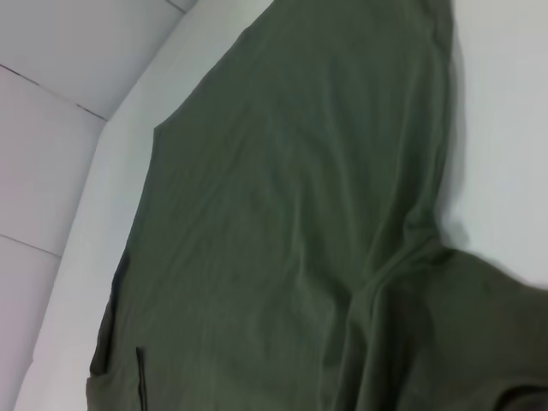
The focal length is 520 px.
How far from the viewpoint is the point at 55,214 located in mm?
1097

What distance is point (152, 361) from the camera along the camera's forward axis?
496 millimetres

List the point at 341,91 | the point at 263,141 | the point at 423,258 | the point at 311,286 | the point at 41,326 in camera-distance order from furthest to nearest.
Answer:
1. the point at 41,326
2. the point at 263,141
3. the point at 341,91
4. the point at 311,286
5. the point at 423,258

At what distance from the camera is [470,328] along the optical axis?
233mm

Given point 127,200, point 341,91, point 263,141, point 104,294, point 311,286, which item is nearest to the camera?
point 311,286

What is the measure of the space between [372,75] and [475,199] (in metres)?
0.160

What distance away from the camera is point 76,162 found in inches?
46.53

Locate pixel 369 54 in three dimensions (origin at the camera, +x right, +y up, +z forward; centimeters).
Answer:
(7.2, 12.2, 41.2)

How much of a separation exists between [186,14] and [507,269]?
3.076 feet

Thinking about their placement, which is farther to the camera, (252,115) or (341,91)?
(252,115)

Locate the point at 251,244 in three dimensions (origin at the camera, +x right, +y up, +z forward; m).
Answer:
(-0.023, -0.031, 0.436)

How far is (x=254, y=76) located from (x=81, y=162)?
729mm

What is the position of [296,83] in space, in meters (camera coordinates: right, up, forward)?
(0.017, 0.120, 0.498)

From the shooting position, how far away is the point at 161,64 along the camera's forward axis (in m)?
1.039

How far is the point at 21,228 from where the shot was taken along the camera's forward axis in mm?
1039

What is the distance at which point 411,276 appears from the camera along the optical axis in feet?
0.888

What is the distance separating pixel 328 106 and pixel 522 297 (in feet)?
0.817

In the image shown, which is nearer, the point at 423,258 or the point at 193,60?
the point at 423,258

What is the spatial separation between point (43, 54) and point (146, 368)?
871mm

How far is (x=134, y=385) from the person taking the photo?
503 mm

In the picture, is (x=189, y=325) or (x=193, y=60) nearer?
(x=189, y=325)

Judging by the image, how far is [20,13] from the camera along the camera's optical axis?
104.4 cm

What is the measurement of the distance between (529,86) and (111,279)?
59.9cm
